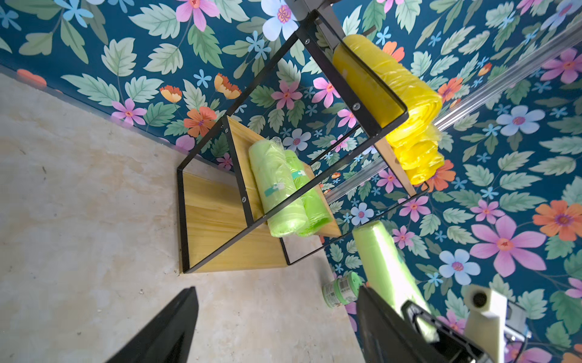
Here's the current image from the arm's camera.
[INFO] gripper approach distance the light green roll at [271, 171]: 20 centimetres
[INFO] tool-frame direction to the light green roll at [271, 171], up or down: down
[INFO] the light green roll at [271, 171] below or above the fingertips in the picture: above
